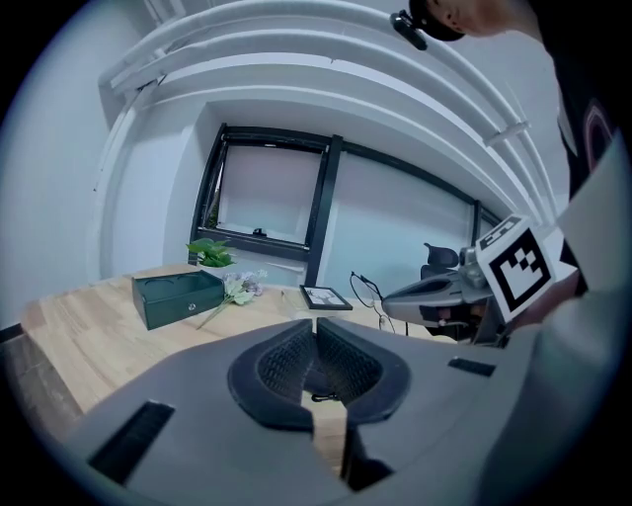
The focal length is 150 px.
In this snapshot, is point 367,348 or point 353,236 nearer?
point 367,348

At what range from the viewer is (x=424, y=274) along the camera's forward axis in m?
0.778

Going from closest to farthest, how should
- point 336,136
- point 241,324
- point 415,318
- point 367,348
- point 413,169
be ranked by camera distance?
point 367,348 → point 415,318 → point 241,324 → point 336,136 → point 413,169

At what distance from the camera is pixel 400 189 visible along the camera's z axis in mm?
1110

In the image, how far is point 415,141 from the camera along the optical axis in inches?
30.14

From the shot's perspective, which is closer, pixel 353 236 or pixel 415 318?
pixel 415 318

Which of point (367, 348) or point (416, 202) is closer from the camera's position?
point (367, 348)

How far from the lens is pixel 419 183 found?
43.81 inches

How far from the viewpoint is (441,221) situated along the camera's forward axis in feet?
3.873

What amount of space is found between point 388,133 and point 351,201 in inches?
21.64

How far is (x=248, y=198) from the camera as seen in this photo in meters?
1.105

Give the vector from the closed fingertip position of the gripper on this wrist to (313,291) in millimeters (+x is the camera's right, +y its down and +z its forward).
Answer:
(-13, 116, 483)

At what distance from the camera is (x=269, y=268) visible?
3.481 ft

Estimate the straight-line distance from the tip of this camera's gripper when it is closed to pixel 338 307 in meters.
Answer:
0.401

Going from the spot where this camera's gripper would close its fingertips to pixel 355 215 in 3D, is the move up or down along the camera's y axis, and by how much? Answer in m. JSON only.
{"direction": "up", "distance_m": 0.313}

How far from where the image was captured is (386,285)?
3.882 feet

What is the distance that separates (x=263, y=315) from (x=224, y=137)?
50.63 inches

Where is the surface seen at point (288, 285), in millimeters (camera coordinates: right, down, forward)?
(-195, 268, 1091)

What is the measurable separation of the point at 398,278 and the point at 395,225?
0.454 metres

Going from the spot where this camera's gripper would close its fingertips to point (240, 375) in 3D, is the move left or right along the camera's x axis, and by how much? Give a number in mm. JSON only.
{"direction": "left", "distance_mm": 39}

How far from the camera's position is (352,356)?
0.071 m

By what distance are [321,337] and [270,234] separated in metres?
1.160

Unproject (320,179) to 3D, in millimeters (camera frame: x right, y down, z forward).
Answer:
(40, -501, 1001)

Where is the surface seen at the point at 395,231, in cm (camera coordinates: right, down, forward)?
(67.2, -14.8, 114.7)

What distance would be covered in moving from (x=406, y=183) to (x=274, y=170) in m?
1.110

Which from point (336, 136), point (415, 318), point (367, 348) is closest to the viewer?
point (367, 348)

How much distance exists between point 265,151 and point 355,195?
2.608 ft
